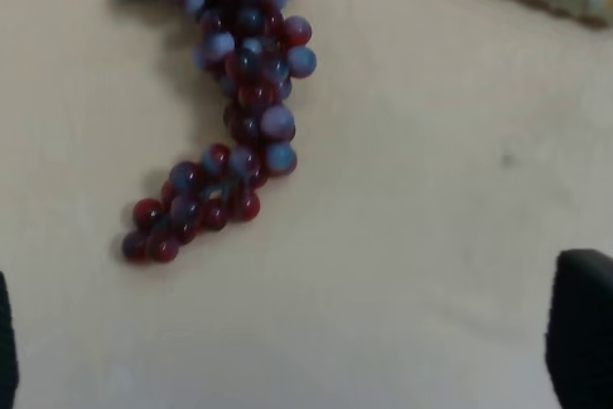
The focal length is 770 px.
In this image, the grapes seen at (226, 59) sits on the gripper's left.
